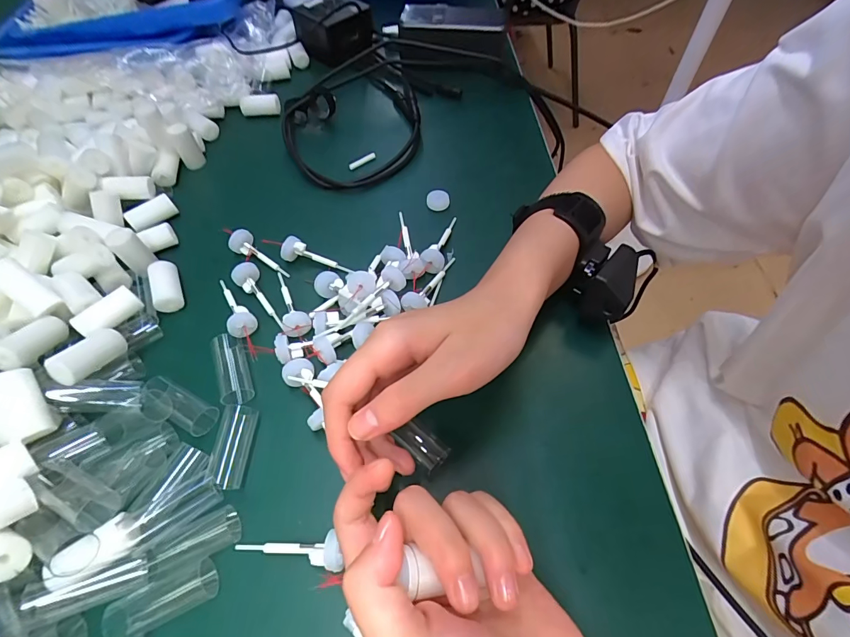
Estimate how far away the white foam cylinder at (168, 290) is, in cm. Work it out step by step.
Opposite edges: (159, 260), (171, 313)
Real size ≈ 4.4 cm
Size in pixels = √((171 - 159)² + (313 - 260)²) = 54 px
Focal length ≈ 400 px
Depth = focal length × real size / size in pixels = 400 × 4.4 / 54 = 32.6 cm
